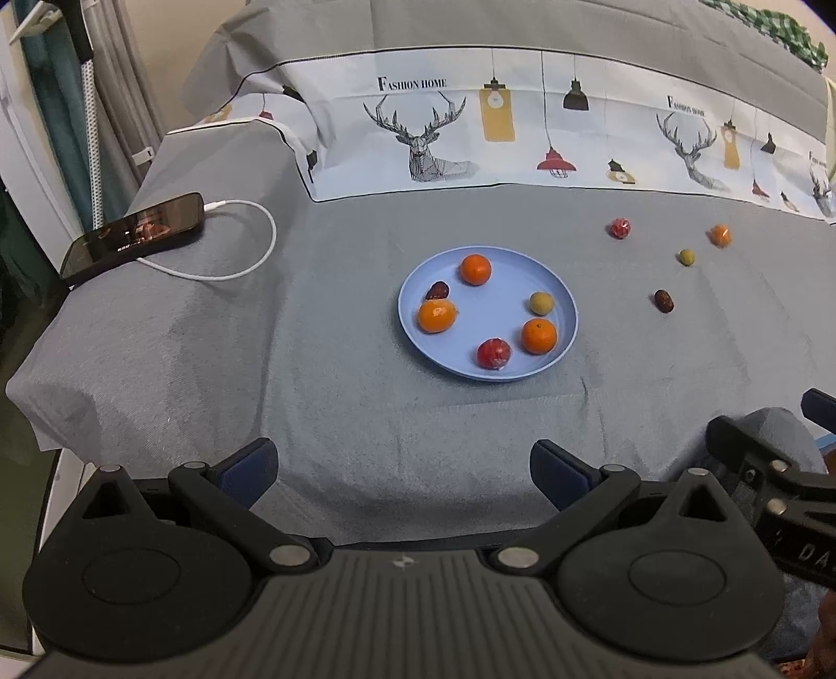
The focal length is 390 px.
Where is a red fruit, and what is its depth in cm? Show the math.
Pixel: (495, 352)
Opposite edges: (476, 353), (510, 353)
Apparent size = 510 - 476 = 34 px
Actual size ≈ 3.4 cm
Distance = focal length * actual size / apparent size = 390 * 3.4 / 34 = 39.0 cm
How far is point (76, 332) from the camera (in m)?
0.237
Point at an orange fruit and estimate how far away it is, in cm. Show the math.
Pixel: (538, 336)
Opposite edges: (539, 318), (539, 354)
Apparent size = 354 - 318 = 36 px
Actual size ≈ 3.7 cm
Distance = focal length * actual size / apparent size = 390 * 3.7 / 36 = 40.1 cm
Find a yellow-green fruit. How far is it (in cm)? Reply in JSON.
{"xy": [541, 303], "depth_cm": 42.0}
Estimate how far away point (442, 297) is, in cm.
44.3
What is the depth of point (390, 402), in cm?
37.8
